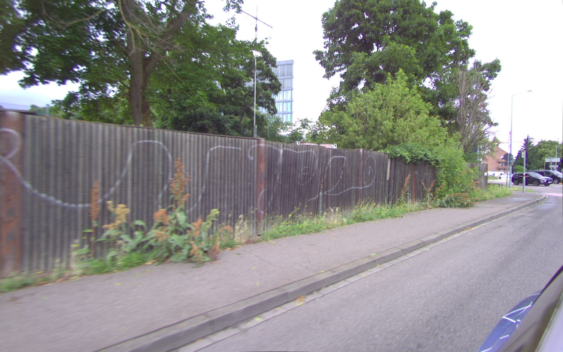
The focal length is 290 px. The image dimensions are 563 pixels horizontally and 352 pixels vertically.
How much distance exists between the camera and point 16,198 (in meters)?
3.67

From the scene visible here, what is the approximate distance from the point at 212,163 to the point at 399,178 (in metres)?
7.58

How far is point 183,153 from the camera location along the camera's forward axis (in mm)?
5167

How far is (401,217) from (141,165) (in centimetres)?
724

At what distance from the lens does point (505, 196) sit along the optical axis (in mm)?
17191

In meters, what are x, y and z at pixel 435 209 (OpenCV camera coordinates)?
(5.70, 1.29, 10.55)

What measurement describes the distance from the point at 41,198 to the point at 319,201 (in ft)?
18.4

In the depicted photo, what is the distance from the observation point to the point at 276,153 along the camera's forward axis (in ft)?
21.4

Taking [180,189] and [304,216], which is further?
[304,216]

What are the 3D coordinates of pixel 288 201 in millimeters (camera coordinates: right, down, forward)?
(269, 654, 6919)

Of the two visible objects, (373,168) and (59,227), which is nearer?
(59,227)

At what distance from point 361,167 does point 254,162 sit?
13.8ft

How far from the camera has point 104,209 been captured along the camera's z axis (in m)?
4.34

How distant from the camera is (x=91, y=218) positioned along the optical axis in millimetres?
4203

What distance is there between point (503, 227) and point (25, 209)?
10382mm

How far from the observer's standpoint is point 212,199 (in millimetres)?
5524

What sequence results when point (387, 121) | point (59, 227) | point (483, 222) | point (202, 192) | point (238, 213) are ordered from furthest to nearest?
point (387, 121)
point (483, 222)
point (238, 213)
point (202, 192)
point (59, 227)

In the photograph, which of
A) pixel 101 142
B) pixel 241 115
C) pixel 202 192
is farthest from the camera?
pixel 241 115

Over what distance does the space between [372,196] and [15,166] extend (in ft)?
28.4

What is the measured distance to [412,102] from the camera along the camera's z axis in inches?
620

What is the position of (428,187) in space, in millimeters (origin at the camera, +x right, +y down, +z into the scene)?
(6342, 590, 12234)

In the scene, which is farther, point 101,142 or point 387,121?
point 387,121

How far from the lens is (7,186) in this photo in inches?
144
